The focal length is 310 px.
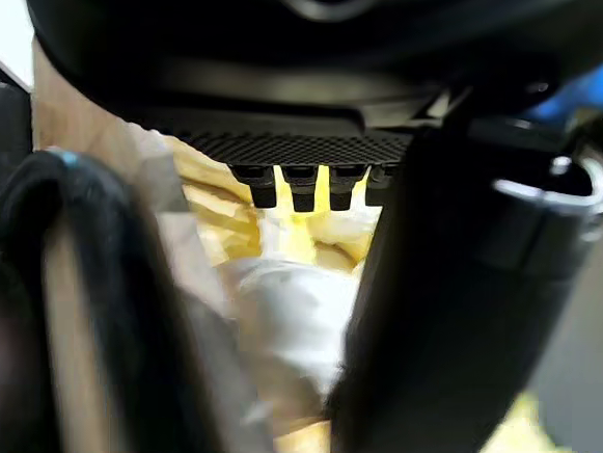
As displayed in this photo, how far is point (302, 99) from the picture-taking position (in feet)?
0.184

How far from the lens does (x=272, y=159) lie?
92 millimetres

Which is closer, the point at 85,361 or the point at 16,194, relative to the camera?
the point at 85,361

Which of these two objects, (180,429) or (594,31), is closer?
(594,31)

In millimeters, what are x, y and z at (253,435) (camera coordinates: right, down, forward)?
(-10, 43, 62)

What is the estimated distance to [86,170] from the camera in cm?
9.1

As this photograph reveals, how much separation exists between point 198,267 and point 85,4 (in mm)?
53

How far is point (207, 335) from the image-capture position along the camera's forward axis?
6.8cm

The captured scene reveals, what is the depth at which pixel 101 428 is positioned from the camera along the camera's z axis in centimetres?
7.4

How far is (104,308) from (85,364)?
0.77 inches

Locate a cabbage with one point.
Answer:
(285, 308)

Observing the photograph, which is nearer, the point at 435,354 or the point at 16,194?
the point at 435,354

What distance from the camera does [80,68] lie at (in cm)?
5.5

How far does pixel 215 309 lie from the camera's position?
7.4 centimetres

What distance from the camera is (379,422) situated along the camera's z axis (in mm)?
57

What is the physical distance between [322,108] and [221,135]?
0.026 metres

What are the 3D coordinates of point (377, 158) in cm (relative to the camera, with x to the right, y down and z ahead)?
(2.0, -1.8, 8.3)

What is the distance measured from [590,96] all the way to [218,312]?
0.079m
